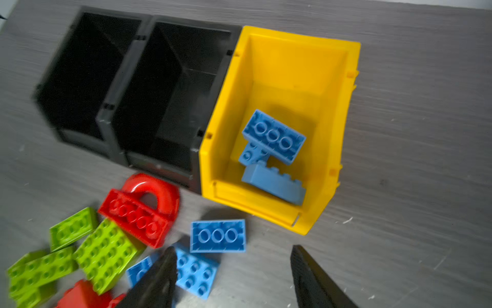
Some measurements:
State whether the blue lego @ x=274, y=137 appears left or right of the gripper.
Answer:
Right.
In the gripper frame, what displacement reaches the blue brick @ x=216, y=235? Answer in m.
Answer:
Left 0.022m; down 0.083m; forward 0.080m.
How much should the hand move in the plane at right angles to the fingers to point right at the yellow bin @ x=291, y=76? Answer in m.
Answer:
Right 0.073m; up 0.073m.
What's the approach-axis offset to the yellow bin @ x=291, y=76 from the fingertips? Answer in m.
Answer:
0.176m.
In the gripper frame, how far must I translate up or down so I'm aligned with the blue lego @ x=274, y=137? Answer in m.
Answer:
Up 0.015m.
